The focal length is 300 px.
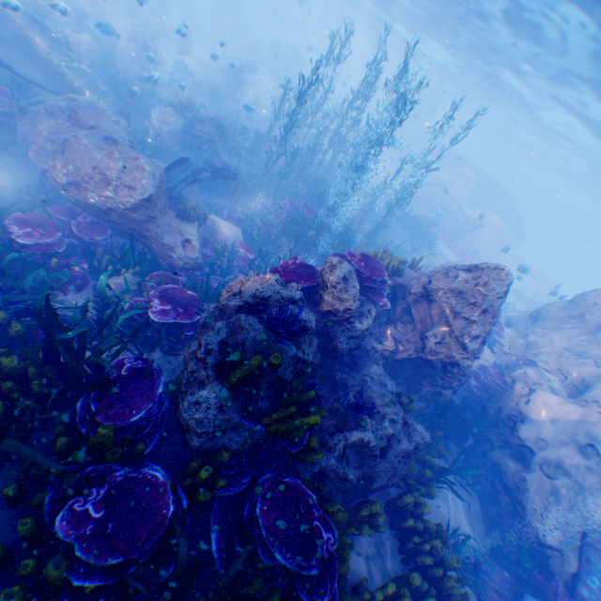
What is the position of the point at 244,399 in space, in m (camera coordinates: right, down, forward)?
(-0.76, 1.35, 4.08)

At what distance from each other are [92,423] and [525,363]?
13.3 meters

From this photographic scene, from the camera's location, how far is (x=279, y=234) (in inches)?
492

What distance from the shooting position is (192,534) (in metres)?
3.45

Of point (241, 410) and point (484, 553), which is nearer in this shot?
point (241, 410)

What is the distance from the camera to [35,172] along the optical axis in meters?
9.22

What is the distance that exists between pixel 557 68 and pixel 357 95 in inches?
502

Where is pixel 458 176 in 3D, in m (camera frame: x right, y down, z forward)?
(18.45, -14.51, 35.03)

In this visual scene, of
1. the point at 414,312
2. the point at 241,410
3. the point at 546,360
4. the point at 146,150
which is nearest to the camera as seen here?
the point at 241,410

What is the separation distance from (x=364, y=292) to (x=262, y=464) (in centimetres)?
423

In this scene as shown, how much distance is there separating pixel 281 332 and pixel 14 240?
611 cm

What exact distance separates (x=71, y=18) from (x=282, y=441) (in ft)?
90.4

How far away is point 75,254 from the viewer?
7141mm

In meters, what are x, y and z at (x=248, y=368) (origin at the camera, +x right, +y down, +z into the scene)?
(-0.64, 0.84, 3.69)

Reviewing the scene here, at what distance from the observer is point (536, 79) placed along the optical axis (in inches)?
854

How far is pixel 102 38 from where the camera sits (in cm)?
1892

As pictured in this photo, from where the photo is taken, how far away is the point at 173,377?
5.36 metres

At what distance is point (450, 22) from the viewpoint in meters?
22.2

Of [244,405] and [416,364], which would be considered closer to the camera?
[244,405]

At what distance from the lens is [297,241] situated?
1179 centimetres

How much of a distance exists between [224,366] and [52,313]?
249 cm

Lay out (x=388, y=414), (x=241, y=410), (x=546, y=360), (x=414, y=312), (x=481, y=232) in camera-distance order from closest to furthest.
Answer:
(x=241, y=410)
(x=388, y=414)
(x=414, y=312)
(x=546, y=360)
(x=481, y=232)
